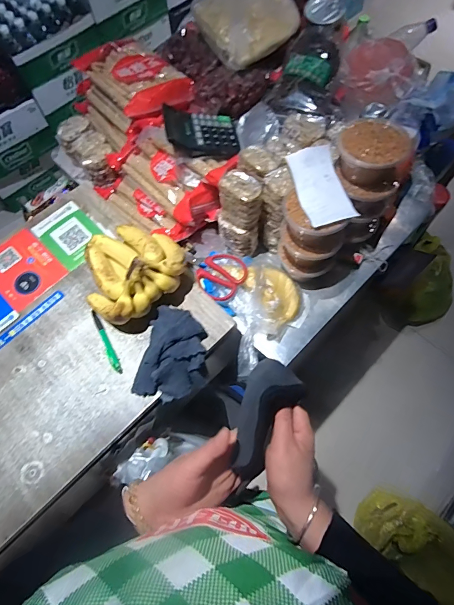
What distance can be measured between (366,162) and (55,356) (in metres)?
0.63

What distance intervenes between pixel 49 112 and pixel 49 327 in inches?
57.20

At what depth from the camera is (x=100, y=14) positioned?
5.158 ft

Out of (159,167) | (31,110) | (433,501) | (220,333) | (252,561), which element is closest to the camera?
(252,561)

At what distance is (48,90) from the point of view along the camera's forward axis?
1617 millimetres

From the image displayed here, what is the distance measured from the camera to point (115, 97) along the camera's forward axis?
80.0 centimetres

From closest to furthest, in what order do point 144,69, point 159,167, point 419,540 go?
1. point 159,167
2. point 144,69
3. point 419,540

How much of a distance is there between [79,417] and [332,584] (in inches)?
18.81

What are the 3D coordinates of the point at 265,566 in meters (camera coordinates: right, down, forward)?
(0.027, 0.186, 0.252)

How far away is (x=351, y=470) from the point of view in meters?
1.33

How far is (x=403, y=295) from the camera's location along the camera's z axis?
1473mm

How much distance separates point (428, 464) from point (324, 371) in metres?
0.47

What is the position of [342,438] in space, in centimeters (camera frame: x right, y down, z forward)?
(44.6, 52.5, 138.2)

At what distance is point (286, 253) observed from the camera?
0.70 metres

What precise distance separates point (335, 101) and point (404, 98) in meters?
0.20

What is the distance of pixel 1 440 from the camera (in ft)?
1.93

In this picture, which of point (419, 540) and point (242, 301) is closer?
point (242, 301)

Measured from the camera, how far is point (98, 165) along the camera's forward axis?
791mm

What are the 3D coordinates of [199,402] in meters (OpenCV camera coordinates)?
(-0.061, 0.222, 0.799)

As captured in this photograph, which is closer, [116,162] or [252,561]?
[252,561]

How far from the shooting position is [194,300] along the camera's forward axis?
680 mm

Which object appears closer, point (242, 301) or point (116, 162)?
point (242, 301)

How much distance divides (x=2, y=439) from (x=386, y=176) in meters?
0.81
